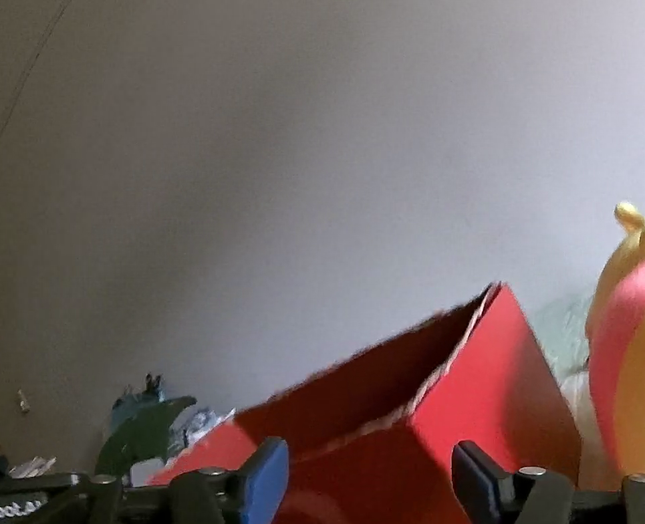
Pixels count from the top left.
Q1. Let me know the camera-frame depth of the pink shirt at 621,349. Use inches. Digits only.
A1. 6.4

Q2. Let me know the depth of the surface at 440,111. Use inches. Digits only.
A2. 26.9

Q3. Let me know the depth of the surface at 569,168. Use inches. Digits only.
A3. 24.0

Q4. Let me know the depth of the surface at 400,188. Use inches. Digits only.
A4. 29.1

